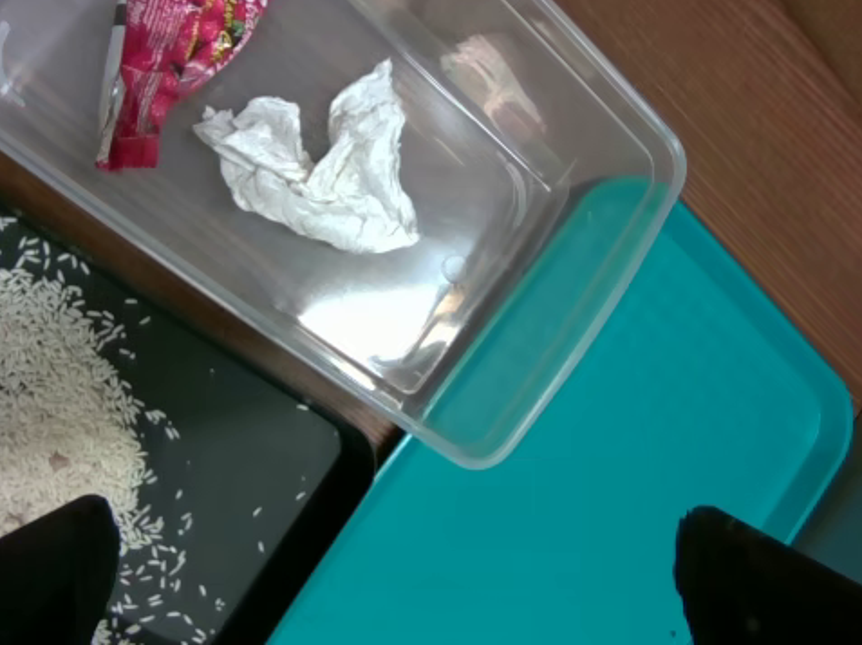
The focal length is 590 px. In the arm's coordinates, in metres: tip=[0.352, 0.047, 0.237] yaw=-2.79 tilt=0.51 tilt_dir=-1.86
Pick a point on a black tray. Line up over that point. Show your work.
Black tray: at (262, 448)
Where the gripper would land: (259, 357)
Gap right in the image: about 0.001 m
Gap up in the image: about -0.052 m
Image right, in the arm's axes = (cos(yaw), sin(yaw)) = (cos(-2.79), sin(-2.79)) = (-0.939, -0.344)
Image up, in the arm's axes = (-sin(yaw), cos(yaw)) = (0.344, -0.939)
Move = gap right * image right + gap up * image up = 0.001 * (-0.939, -0.344) + (-0.052) * (0.344, -0.939) = (-0.019, 0.048) m
Target = tip + move = (0.352, 0.047) + (-0.019, 0.048) = (0.333, 0.095) m
Distance to move = sqrt((-0.019)^2 + 0.048^2) = 0.052 m
Lined up already (within 0.02 m)? 0.052 >= 0.02, so no
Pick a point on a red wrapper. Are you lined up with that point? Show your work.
Red wrapper: at (187, 29)
Where the gripper would land: (259, 357)
Gap right in the image: about -0.036 m
Gap up in the image: about 0.161 m
Image right, in the arm's axes = (cos(yaw), sin(yaw)) = (cos(-2.79), sin(-2.79)) = (-0.939, -0.344)
Image up, in the arm's axes = (-sin(yaw), cos(yaw)) = (0.344, -0.939)
Move = gap right * image right + gap up * image up = -0.036 * (-0.939, -0.344) + 0.161 * (0.344, -0.939) = (0.089, -0.139) m
Target = tip + move = (0.352, 0.047) + (0.089, -0.139) = (0.441, -0.092) m
Distance to move = sqrt(0.089^2 + (-0.139)^2) = 0.165 m
Lined up (within 0.02 m)? 0.165 >= 0.02, so no
